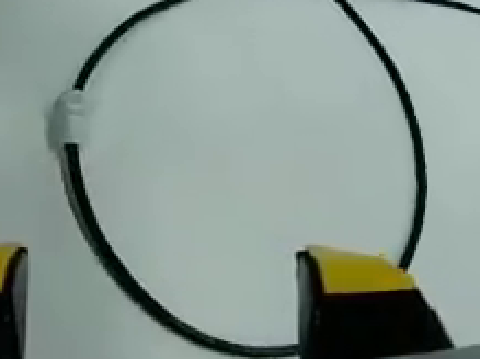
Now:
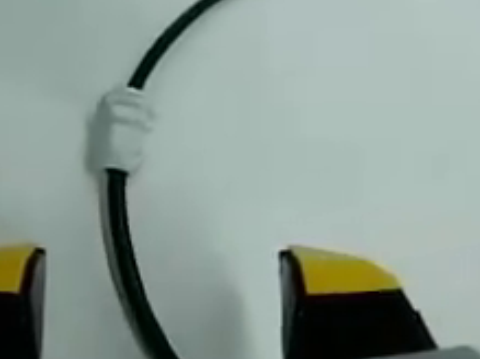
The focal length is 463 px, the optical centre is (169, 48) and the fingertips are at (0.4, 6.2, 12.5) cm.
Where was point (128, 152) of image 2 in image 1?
[80, 133]
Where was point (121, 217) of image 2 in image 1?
[78, 176]
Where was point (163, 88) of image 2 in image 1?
[98, 88]
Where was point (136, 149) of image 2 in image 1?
[85, 131]
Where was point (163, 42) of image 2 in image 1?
[98, 52]
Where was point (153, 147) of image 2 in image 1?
[97, 128]
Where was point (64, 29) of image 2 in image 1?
[21, 45]
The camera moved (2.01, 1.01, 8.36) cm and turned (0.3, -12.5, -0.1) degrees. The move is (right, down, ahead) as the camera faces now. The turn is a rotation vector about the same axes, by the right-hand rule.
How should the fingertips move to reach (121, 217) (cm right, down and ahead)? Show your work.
Same point in image 1: (78, 176)
Lens distortion: small
Corrected for the turn = (78, 176) rotated by (-0.3, 12.5, 0.1) degrees = (180, 176)
Disparity in x = 180 - 121 = 59 px
Pixels from centre = 180 - 169 = 11 px
Depth = (focal length × move right - pixels from centre × move ahead) / disparity = (463 × 2.01 - 11 × 8.36) / 59 = (930.63 - 91.96) / 59 = 838.67 / 59 = 14.2 cm
Right of the camera ≈ -1.5 cm
Down from the camera ≈ 5.5 cm
Offset = (right, down, depth) - fingertips = (-1.5, 5.5, 14.2) - (0.4, 6.2, 12.5) = (-1.9, -0.7, 1.7) cm
Would the fingertips close on that exact spot? no
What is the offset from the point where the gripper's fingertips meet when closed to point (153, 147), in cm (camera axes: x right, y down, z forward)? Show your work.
Same point in image 1: (97, 128)
Lens distortion: too large to triangulate
Depth by eye ≈ 17.9 cm
Right of the camera = (x - centre x) × depth / focal length = (153 - 169) × 17.9 / 463 = -0.6 cm
Down from the camera = (y - centre y) × depth / focal length = (147 - 48) × 17.9 / 463 = 3.8 cm
Offset = (right, down, depth) - fingertips = (-0.6, 3.8, 17.9) - (0.4, 6.2, 12.5) = (-1.0, -2.4, 5.4) cm
Would the fingertips close on that exact spot? no
